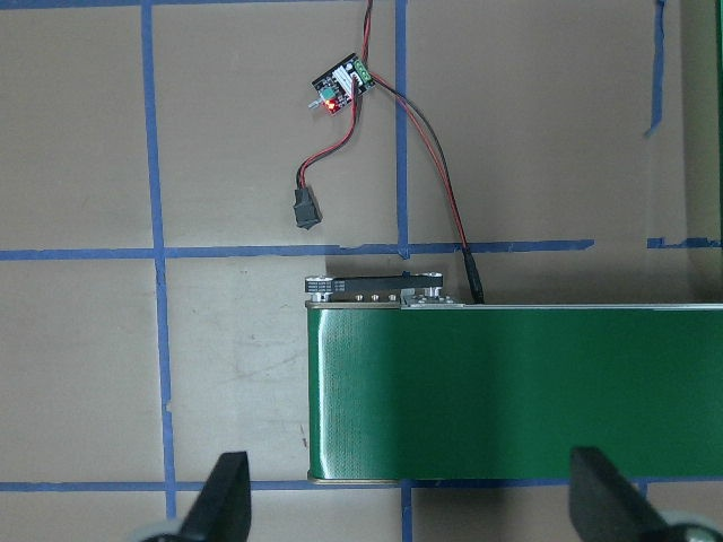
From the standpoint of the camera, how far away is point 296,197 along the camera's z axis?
0.502 m

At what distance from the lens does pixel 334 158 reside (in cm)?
50.5

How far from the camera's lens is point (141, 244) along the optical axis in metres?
0.513

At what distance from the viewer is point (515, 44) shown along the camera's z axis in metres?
0.494

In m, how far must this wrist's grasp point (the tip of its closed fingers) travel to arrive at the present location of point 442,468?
0.315

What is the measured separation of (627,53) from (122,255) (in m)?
0.523

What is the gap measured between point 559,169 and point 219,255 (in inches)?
13.39

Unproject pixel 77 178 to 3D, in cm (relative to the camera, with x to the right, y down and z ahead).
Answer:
(-27.9, -9.2, 50.8)

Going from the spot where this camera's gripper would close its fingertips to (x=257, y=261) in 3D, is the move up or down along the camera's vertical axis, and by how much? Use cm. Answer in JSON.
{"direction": "up", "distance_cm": 6.9}

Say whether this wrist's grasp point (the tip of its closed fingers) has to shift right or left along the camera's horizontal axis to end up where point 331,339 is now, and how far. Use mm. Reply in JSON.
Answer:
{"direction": "left", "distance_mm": 40}

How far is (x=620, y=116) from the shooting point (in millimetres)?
499

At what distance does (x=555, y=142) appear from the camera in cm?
50.2

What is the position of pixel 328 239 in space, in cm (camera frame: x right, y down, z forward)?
(-3.5, -3.2, 51.2)

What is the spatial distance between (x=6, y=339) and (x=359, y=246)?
366mm

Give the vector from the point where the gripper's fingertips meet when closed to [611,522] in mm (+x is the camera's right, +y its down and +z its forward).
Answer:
(44, 0, -41)

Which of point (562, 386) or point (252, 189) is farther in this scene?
point (252, 189)

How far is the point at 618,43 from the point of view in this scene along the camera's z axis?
0.493 metres

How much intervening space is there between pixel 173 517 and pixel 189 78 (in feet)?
1.443

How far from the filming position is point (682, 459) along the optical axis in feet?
1.484

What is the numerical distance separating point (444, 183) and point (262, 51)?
21.3 centimetres

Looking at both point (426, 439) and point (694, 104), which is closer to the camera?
point (426, 439)

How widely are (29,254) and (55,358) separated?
106mm

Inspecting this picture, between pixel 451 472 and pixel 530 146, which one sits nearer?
pixel 451 472

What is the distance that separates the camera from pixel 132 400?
0.527 meters

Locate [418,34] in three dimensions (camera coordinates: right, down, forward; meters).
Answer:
(0.051, -0.225, 0.494)
